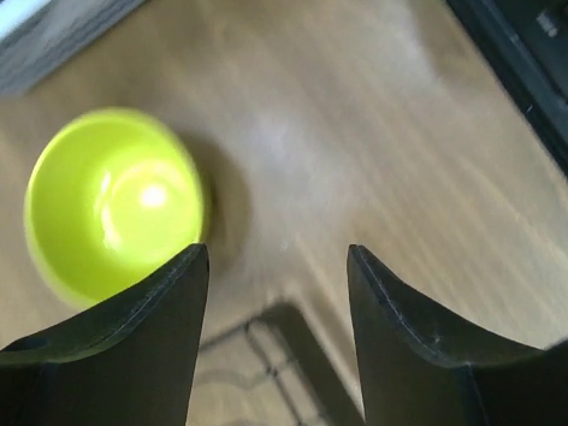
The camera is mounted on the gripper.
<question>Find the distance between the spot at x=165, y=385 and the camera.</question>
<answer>I'd say 102 millimeters.</answer>
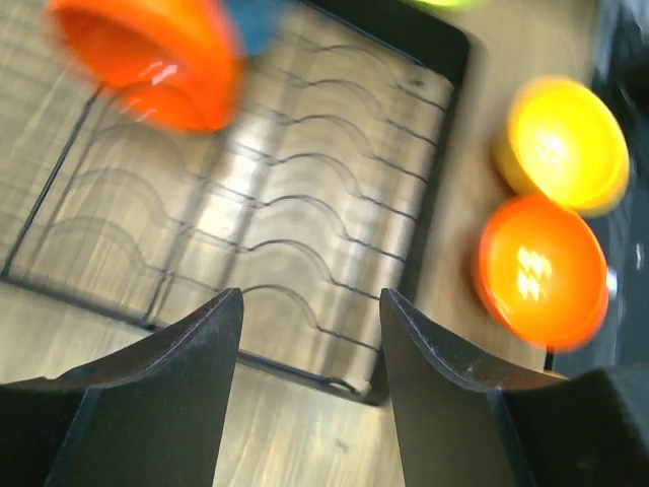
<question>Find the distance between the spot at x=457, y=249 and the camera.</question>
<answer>I'd say 348 millimeters.</answer>
